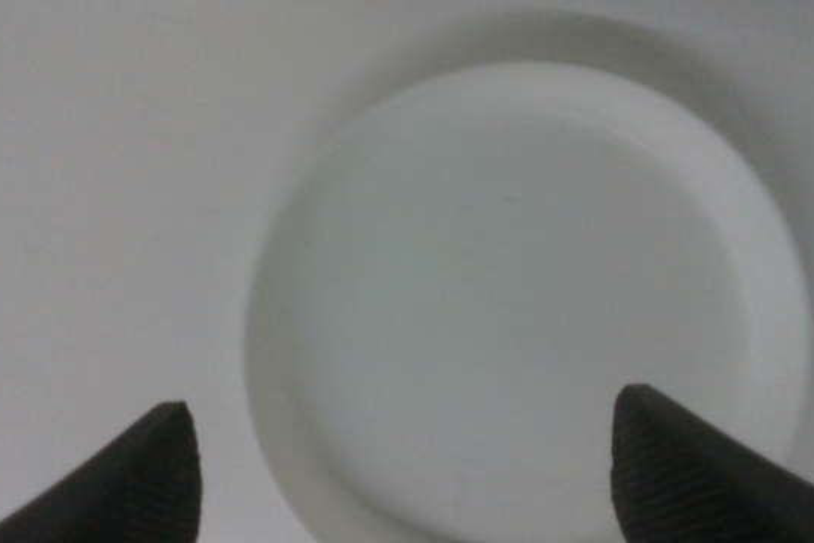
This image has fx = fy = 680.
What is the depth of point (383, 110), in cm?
22.5
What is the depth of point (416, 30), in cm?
22.4
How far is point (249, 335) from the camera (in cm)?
22.6
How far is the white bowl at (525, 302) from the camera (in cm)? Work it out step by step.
Physical size ≈ 18.3 cm
Edges: (250, 303), (807, 303)
Size in pixels = 807 - 250 = 557 px
Depth = focal length · physical size / size in pixels = 680 · 18.3 / 557 = 22.3 cm
